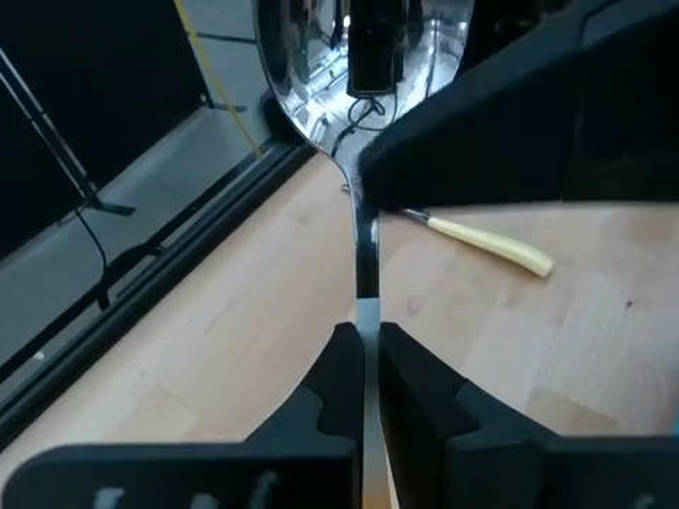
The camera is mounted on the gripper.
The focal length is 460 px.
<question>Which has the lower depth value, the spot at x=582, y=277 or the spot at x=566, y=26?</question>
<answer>That's the spot at x=566, y=26.</answer>
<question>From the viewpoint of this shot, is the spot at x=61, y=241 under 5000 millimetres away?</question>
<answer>Yes</answer>
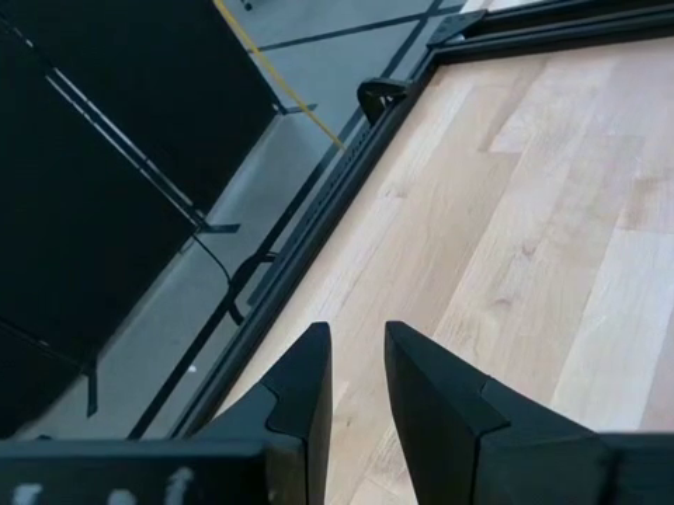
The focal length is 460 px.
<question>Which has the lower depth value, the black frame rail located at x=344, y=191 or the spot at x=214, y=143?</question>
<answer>That's the black frame rail located at x=344, y=191.</answer>
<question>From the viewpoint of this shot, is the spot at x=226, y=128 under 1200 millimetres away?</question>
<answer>No</answer>
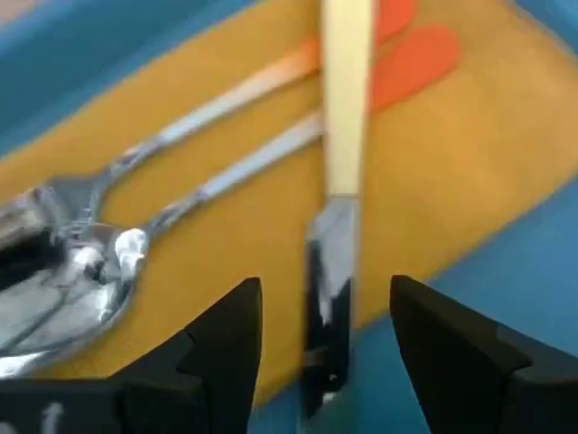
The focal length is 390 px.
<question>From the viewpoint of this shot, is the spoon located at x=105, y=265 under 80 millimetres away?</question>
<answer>No</answer>
